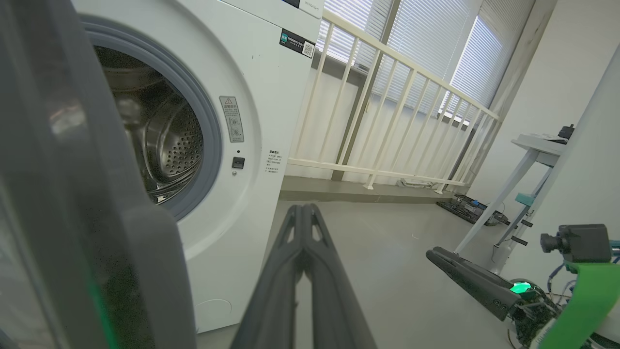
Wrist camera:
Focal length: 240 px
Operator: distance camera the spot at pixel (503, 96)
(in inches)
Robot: 81.3 inches
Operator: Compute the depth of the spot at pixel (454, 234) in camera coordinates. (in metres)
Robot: 1.589 metres
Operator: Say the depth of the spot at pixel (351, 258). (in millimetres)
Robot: 1050 millimetres
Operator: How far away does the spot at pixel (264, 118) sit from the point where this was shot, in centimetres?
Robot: 43.1 centimetres
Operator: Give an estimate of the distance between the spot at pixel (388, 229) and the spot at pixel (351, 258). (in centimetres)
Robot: 46.3 centimetres
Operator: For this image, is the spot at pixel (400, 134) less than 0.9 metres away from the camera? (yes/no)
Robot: no
